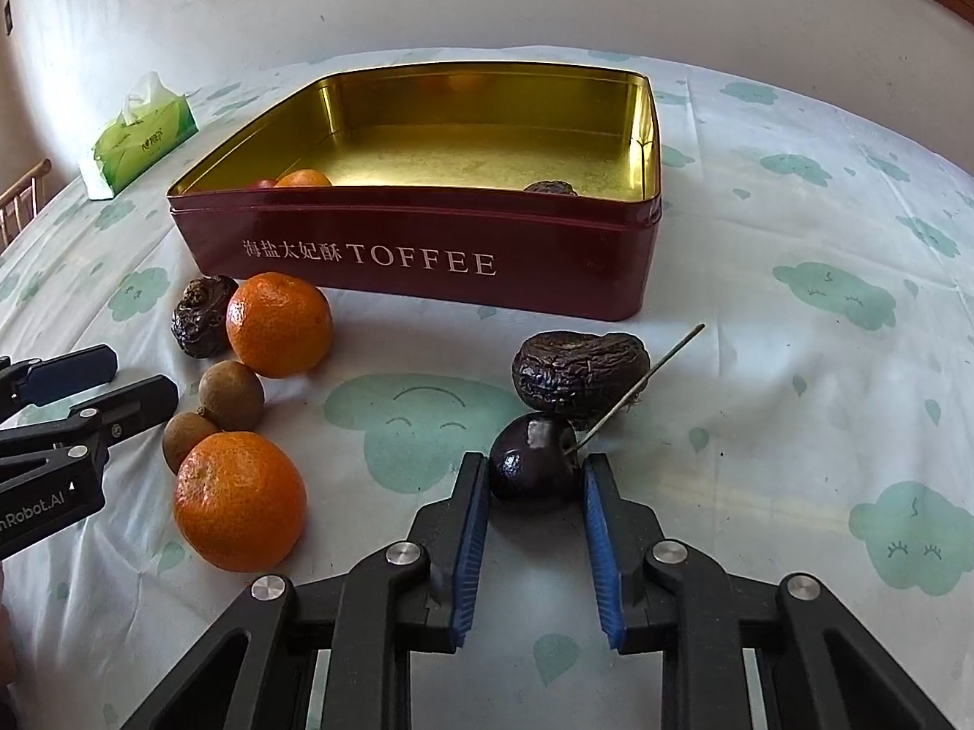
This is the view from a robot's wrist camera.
Judging by the image, how wide do you think the wrinkled dark fruit at 574,376 is? [cm] Roughly is fine.

Close to 3 cm.

How far does the camera sit from the small brown fruit at 229,386? [cm] Roughly is fine.

Maybe 12 cm.

